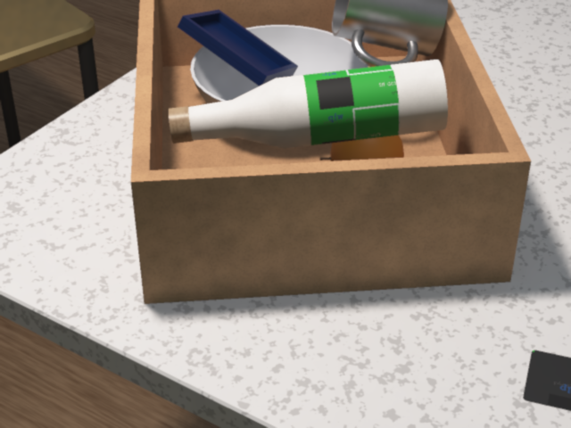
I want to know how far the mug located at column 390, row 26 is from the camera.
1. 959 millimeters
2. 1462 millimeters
1
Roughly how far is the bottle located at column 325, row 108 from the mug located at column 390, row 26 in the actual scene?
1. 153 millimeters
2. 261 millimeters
1
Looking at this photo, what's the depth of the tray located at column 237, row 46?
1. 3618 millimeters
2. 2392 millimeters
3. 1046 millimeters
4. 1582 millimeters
3
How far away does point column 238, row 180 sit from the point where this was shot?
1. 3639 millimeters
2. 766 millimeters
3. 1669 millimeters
2
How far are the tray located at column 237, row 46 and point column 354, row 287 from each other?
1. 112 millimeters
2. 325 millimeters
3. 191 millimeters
2
